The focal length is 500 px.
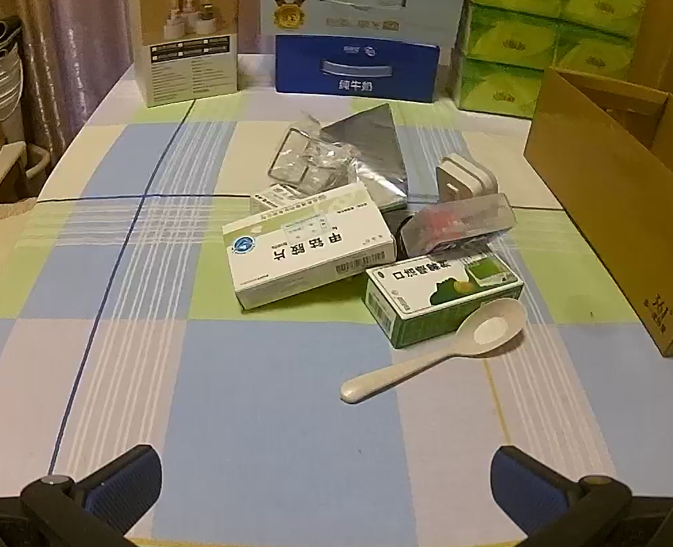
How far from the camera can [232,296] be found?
15.29 inches

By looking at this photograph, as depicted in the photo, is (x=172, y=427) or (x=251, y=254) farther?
(x=251, y=254)

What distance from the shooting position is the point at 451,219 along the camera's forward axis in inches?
15.33

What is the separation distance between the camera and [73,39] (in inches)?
40.73

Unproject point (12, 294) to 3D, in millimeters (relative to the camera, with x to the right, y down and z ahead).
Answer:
(-281, 11, 375)

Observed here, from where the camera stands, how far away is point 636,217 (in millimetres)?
388

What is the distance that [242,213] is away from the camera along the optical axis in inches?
18.58

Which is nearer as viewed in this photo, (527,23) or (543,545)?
(543,545)

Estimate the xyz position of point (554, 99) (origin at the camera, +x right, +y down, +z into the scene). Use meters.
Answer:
(0.240, -0.199, 0.503)

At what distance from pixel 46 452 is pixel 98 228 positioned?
0.239 meters

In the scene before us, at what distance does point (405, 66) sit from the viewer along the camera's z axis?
676 millimetres

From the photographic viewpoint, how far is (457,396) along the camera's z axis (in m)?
0.329

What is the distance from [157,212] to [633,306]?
456 mm

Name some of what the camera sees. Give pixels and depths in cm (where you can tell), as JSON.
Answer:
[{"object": "checked tablecloth", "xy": [263, 424], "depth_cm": 30.5}, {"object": "small white box", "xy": [463, 180]}, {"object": "white medicine box", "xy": [310, 255], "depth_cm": 36.5}, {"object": "white spoon", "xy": [491, 328], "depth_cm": 36.9}, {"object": "green medicine box", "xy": [442, 296], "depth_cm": 35.4}]

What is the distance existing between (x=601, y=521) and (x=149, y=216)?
1.513 feet

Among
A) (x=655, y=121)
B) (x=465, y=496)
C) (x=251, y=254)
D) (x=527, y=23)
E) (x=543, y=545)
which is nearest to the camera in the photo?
(x=543, y=545)

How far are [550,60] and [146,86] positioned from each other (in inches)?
21.99

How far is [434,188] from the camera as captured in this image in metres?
0.528
